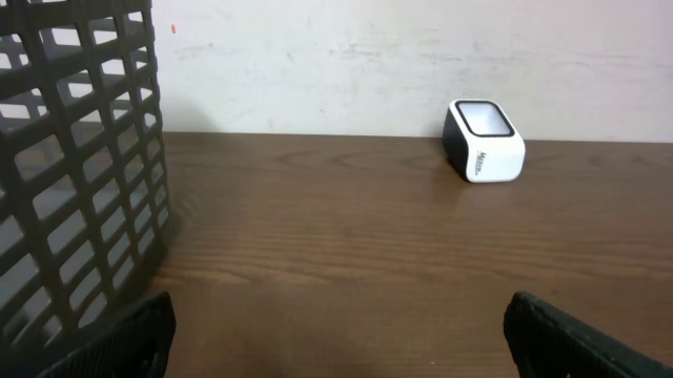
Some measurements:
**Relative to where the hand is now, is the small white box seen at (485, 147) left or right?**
right

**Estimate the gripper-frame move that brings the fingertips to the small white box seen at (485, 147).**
19.8 centimetres to the right, 7.9 centimetres down, 36.9 centimetres forward

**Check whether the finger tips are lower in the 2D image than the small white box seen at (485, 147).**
yes

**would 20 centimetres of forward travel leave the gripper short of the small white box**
yes

